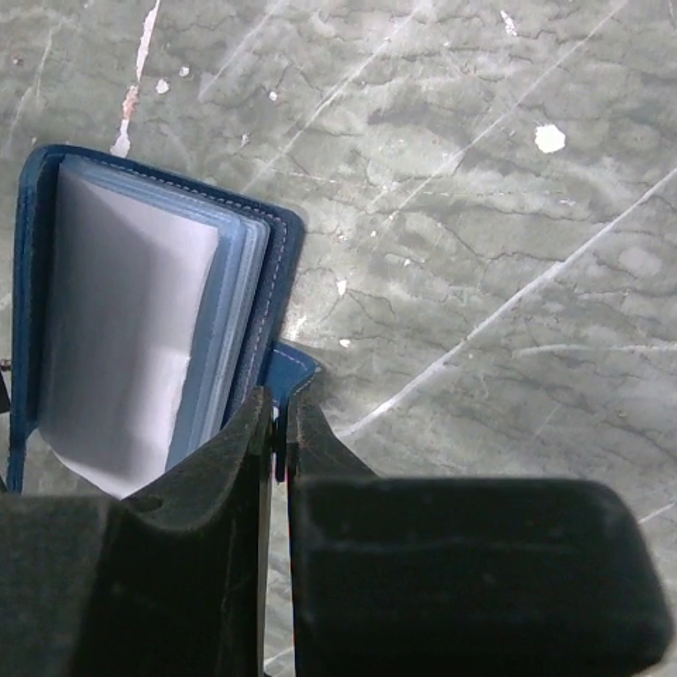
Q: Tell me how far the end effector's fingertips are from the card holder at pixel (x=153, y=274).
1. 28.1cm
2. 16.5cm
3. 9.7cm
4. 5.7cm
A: 4. 5.7cm
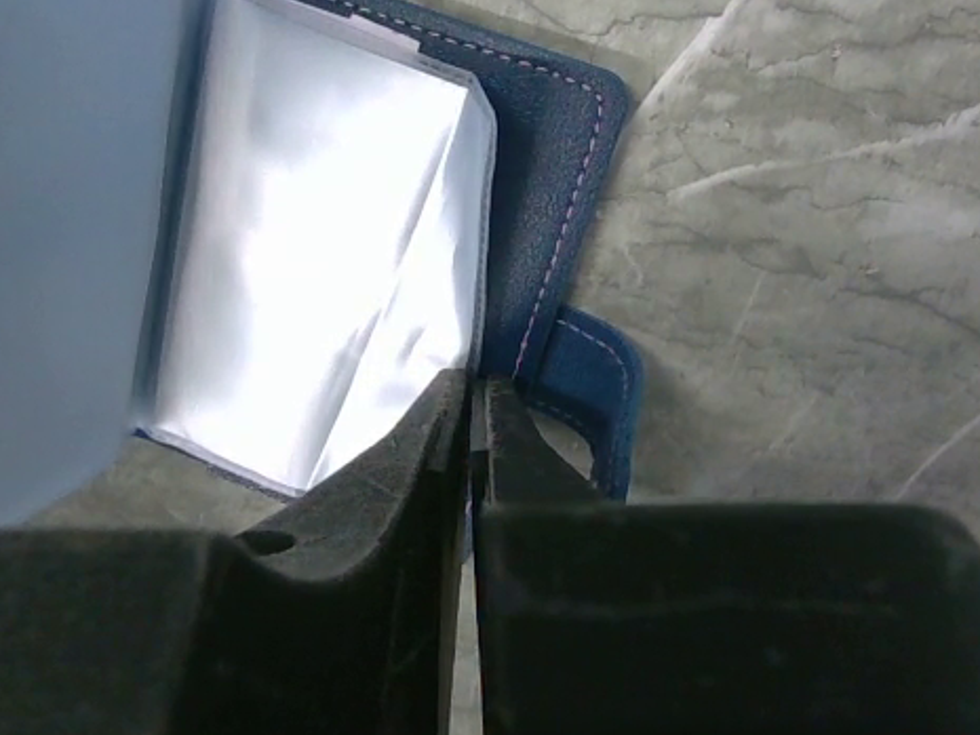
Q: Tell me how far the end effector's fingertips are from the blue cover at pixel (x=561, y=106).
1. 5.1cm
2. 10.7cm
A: 1. 5.1cm
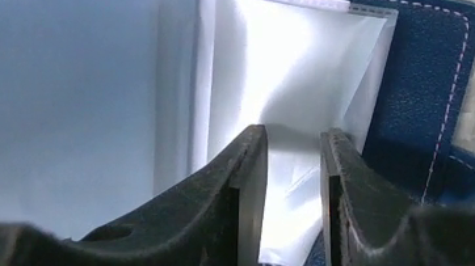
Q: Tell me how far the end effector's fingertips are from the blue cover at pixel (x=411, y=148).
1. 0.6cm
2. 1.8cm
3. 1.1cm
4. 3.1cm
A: 4. 3.1cm
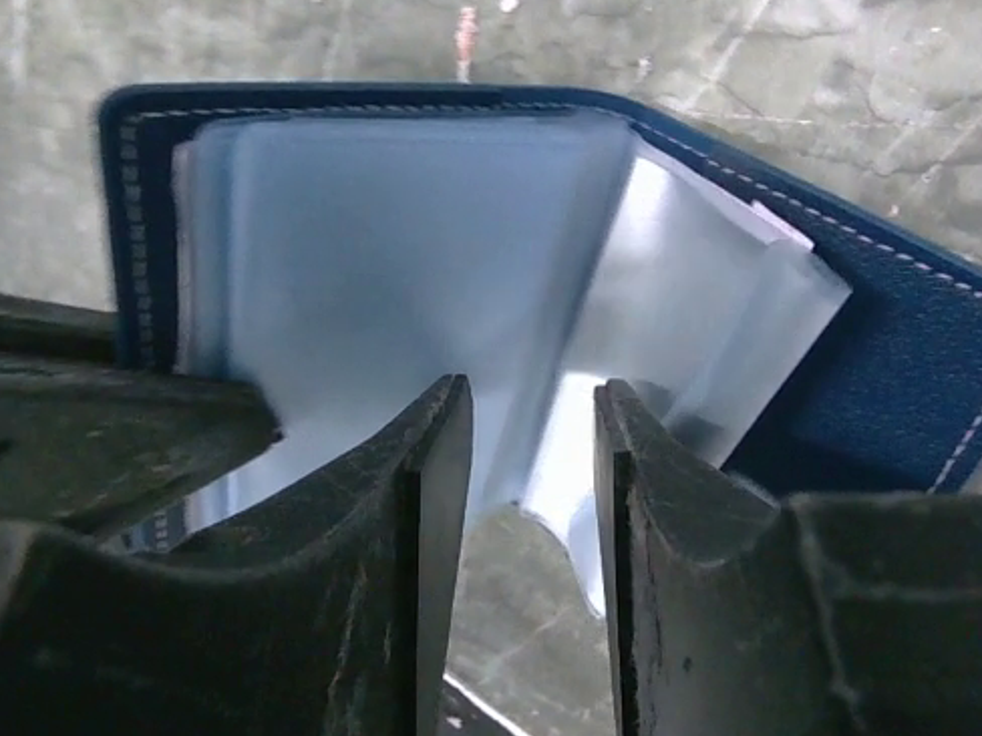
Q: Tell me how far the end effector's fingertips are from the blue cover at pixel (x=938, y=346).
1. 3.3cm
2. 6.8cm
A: 2. 6.8cm
